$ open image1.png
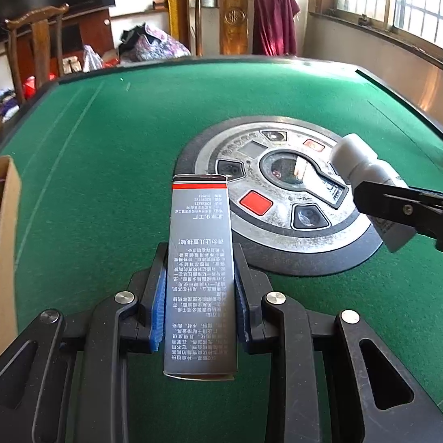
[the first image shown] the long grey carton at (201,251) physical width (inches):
1.0
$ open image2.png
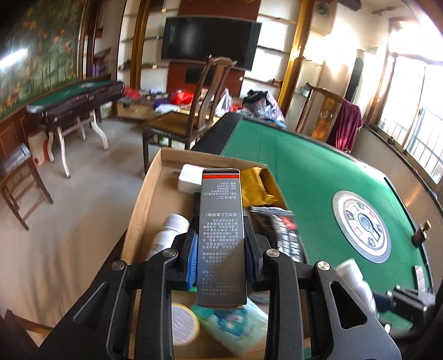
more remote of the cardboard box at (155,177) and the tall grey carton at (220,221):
cardboard box
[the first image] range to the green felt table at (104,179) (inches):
9.6
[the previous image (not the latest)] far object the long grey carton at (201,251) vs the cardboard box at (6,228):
cardboard box
